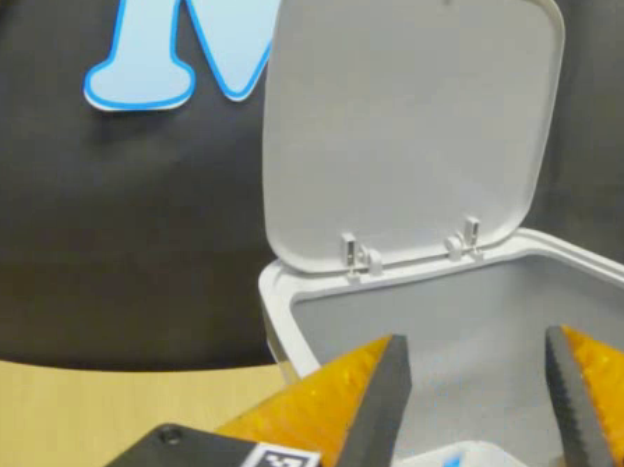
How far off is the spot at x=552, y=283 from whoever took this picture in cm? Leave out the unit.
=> 28.0
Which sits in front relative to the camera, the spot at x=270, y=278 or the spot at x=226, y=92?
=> spot at x=270, y=278
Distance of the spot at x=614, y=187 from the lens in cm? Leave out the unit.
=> 66.2
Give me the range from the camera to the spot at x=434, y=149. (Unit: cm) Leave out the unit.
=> 26.8
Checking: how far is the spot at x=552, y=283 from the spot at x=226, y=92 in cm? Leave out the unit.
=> 39.7
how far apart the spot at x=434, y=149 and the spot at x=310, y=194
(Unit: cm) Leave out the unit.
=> 8.6
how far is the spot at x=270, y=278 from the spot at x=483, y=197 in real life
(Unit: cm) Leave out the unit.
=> 15.9
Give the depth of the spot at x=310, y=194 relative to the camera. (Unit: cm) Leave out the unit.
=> 25.9
